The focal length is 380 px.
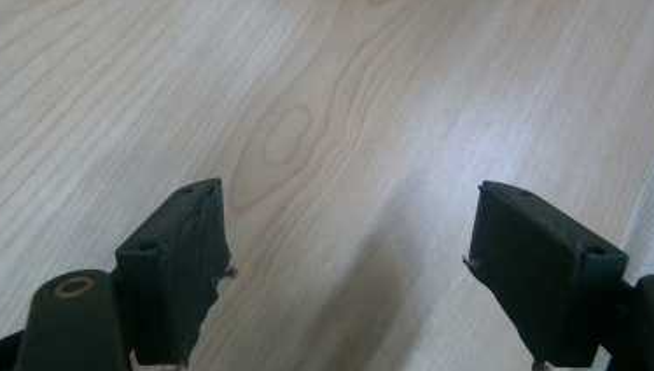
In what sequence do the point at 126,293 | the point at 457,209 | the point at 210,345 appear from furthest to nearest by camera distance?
the point at 457,209, the point at 210,345, the point at 126,293

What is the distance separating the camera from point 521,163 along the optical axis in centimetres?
14.2

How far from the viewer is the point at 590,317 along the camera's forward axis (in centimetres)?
7.0

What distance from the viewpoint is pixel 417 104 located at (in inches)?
5.62

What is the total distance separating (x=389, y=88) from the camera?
0.469 ft

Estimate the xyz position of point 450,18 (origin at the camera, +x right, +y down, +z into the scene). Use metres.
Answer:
(0.049, -0.067, 0.155)

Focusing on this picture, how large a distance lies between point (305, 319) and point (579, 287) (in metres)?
0.076

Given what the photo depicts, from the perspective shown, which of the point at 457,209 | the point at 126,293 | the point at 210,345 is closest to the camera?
the point at 126,293

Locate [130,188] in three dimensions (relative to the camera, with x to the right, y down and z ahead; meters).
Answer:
(-0.064, 0.001, 0.122)

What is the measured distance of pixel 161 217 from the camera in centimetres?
7.6

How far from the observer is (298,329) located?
4.61 inches

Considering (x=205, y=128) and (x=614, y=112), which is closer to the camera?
(x=205, y=128)

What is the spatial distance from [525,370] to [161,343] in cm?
11.4

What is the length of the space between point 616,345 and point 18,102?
0.572 feet

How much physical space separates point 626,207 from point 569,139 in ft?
0.105

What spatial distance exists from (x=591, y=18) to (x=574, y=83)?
0.034m

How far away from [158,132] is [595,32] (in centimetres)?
17.9

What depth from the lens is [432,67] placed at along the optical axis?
0.148 metres

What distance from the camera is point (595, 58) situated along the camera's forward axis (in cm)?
15.9

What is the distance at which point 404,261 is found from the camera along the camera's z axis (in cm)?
12.7

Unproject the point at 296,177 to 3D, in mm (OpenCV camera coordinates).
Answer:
(-11, -3, 130)

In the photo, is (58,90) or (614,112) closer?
(58,90)

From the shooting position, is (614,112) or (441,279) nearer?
(441,279)
